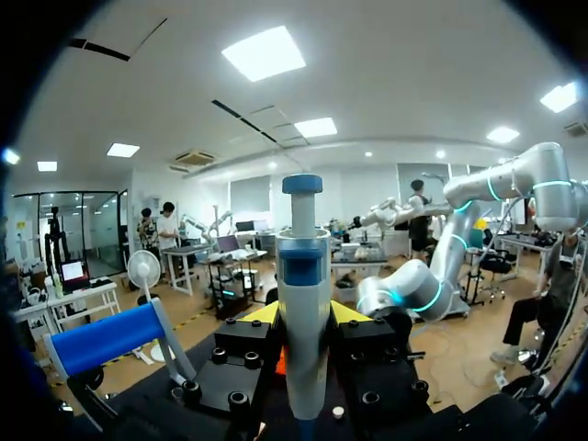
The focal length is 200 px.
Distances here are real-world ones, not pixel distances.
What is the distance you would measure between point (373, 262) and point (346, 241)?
2.222ft

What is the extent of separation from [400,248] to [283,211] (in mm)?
3460

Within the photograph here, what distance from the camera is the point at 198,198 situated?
5206 millimetres

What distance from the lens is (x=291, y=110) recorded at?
7.648ft

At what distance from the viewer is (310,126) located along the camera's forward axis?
2783mm

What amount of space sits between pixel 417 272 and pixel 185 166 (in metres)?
4.98

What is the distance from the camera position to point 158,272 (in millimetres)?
1366

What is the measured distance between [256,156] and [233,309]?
3.14 meters

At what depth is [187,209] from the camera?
15.715 feet

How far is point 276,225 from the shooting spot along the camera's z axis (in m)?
5.78

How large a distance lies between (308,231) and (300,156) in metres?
4.44

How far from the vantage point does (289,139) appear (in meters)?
3.37

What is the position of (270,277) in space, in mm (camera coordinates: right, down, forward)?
(-655, 932, 3761)

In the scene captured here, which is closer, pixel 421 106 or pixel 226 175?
pixel 421 106

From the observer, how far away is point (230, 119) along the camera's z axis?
7.683 feet

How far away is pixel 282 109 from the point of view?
2273 millimetres

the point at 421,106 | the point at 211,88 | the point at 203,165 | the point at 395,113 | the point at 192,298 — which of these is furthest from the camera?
the point at 203,165

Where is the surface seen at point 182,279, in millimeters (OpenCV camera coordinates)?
(-2359, 968, 3188)

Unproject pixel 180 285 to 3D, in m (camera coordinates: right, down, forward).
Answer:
(-2.396, 1.076, 3.150)

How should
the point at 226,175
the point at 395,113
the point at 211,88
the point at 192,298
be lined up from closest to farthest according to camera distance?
the point at 211,88, the point at 395,113, the point at 192,298, the point at 226,175

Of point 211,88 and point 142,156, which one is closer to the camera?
point 211,88

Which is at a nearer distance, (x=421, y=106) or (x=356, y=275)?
(x=421, y=106)

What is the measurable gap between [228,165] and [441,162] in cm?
556.9
